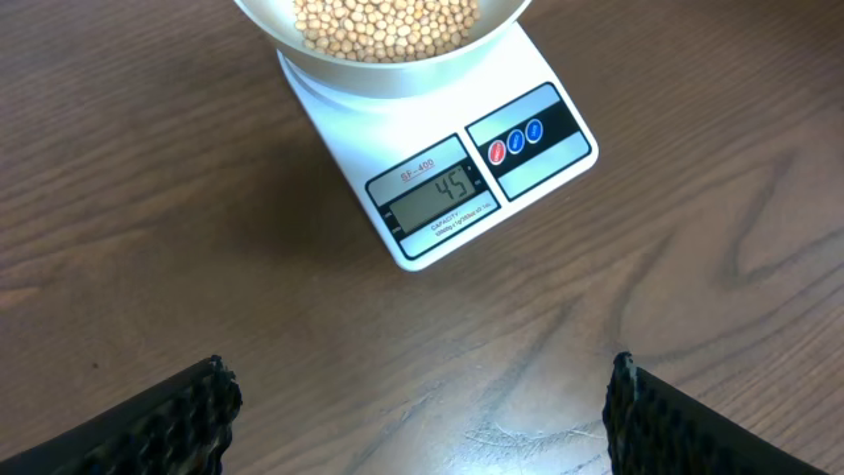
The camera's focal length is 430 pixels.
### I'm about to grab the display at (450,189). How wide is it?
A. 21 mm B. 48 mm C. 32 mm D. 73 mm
A

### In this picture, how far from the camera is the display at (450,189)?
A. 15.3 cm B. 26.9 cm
B

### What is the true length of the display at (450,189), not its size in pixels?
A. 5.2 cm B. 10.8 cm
A

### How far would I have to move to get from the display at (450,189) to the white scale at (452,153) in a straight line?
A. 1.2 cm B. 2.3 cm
B

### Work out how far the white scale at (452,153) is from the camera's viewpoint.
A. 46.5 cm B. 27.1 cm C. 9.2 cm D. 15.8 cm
B

